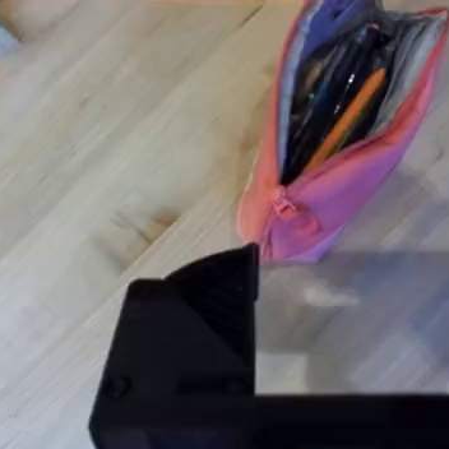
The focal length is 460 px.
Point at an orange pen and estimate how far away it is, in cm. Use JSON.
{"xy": [374, 82], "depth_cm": 36.7}
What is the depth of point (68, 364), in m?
0.406
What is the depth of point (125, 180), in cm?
42.6
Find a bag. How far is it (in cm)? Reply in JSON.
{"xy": [295, 214], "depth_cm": 31.0}
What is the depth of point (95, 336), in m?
0.406
